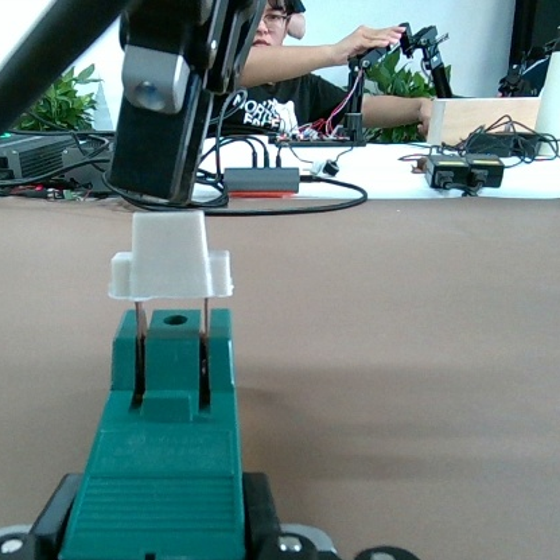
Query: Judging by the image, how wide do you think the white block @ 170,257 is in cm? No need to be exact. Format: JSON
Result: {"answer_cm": 4}
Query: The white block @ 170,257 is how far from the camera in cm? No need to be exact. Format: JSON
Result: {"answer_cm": 16}
